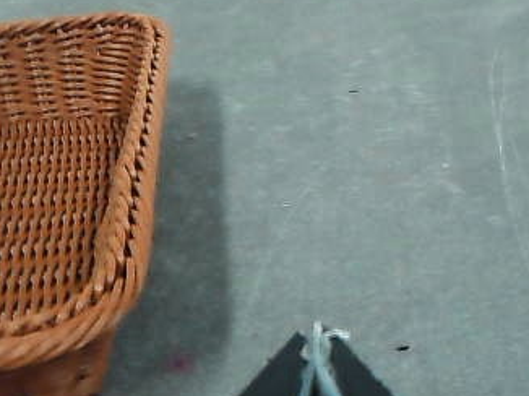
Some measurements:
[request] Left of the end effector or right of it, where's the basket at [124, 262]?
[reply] Left, as far as I can tell.
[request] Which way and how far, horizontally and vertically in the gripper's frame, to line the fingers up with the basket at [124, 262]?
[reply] Shift 2.6 inches to the left and 1.3 inches down.
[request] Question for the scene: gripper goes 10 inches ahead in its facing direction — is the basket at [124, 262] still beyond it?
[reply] no
